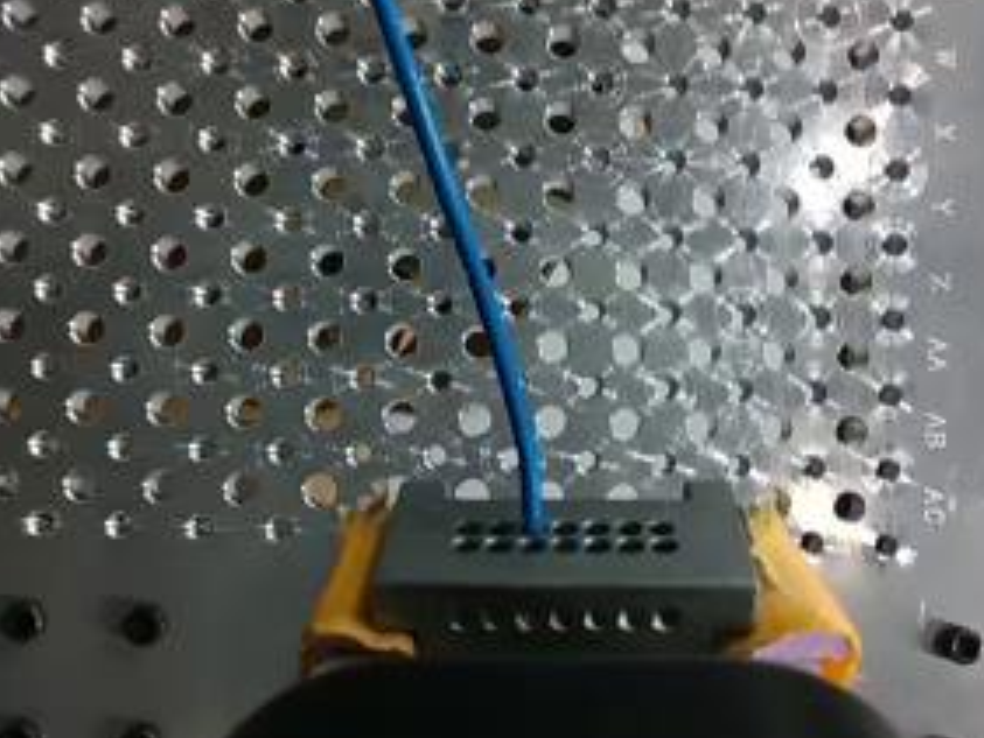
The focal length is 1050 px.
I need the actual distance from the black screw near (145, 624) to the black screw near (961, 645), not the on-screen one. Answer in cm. Close to 21.3 cm.
